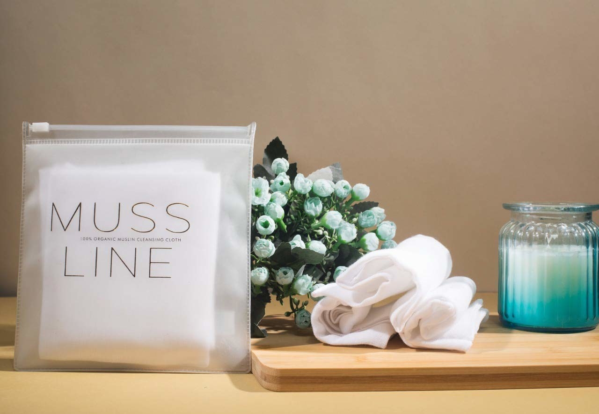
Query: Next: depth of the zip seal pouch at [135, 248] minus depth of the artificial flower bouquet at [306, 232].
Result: About -12.2 cm
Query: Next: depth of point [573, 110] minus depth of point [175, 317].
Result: About 40.0 cm
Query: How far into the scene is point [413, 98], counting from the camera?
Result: About 110.7 cm
